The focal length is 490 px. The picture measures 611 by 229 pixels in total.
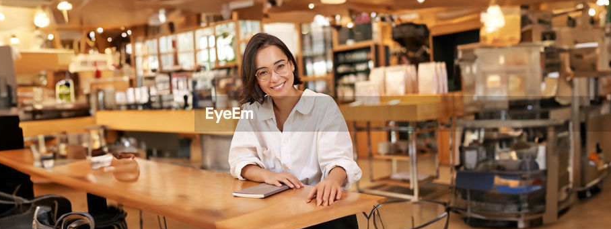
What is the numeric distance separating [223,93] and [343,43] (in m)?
2.72

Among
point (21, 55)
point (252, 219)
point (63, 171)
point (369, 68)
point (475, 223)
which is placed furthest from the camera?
point (369, 68)

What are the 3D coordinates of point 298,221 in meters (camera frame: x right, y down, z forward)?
(-0.02, 0.30, 1.37)

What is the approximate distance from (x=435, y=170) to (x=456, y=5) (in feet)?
7.30

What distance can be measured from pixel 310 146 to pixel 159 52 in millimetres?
3570

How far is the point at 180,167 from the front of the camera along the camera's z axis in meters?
2.52

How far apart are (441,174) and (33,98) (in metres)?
4.42

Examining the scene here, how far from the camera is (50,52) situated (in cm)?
466

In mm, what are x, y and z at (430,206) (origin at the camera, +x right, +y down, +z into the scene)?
(1167, 861, 4524)

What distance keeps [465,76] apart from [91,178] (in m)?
3.33

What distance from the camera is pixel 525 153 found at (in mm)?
3826

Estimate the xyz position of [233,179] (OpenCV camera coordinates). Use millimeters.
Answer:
(-303, 274, 2068)

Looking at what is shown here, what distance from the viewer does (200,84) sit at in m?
5.15

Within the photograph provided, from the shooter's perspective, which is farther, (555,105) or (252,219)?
(555,105)

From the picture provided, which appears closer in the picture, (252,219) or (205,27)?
(252,219)

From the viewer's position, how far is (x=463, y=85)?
4467mm

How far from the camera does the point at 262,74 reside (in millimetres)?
1826

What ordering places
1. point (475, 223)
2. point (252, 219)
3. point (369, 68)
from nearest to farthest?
point (252, 219) → point (475, 223) → point (369, 68)

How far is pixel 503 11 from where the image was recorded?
4890 mm

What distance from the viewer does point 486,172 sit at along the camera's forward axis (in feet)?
12.8

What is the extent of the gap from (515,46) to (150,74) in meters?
3.59

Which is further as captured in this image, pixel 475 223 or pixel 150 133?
pixel 150 133

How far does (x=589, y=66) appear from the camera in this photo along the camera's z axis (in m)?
4.58
